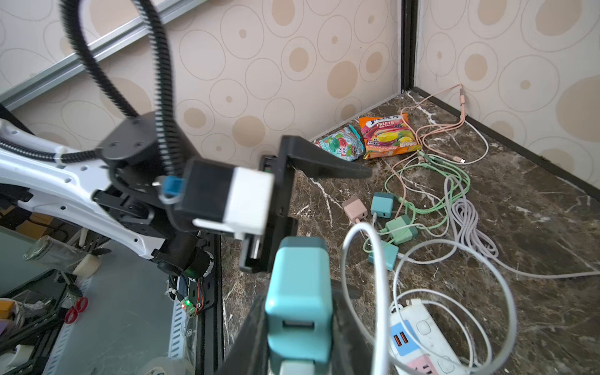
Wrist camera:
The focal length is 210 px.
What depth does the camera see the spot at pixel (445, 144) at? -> The z-distance from the camera to the spot at pixel (445, 144) is 51.1 centimetres.
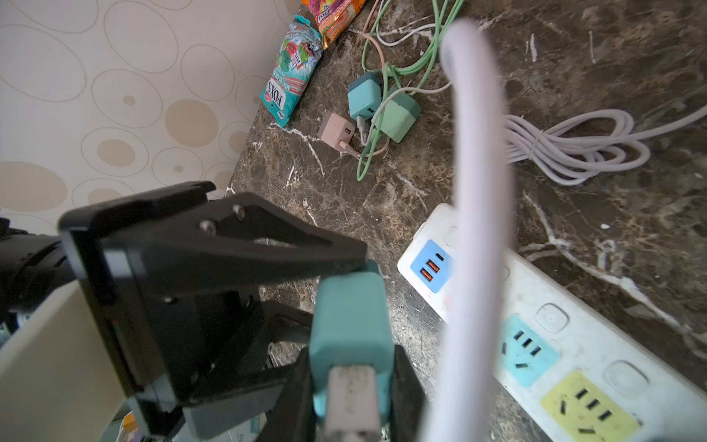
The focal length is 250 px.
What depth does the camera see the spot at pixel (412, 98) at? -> The z-distance from the camera to the spot at pixel (412, 98) is 30.0 centimetres.
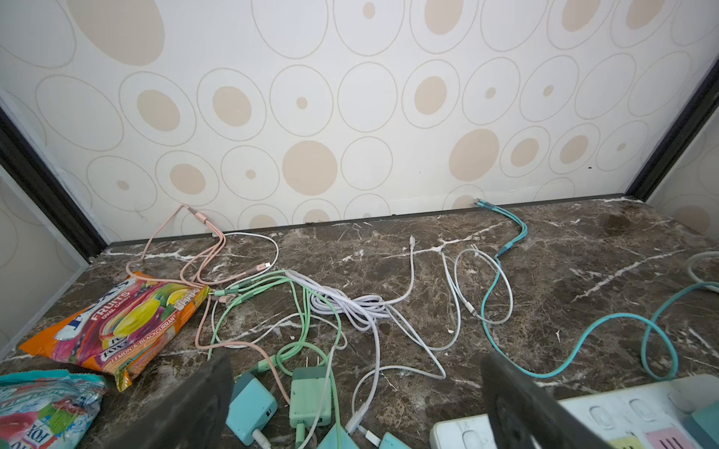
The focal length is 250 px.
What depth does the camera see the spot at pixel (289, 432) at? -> The z-distance from the camera to the spot at pixel (289, 432) is 25.1 centimetres.
